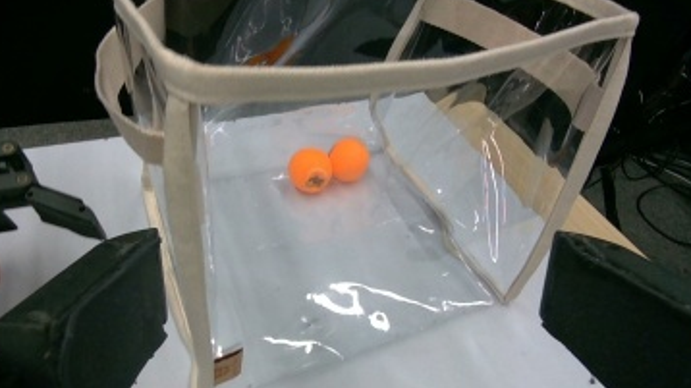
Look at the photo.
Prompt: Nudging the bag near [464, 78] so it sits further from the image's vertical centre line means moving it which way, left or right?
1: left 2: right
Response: 2

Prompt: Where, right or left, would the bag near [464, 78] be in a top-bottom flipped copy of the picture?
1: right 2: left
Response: 1

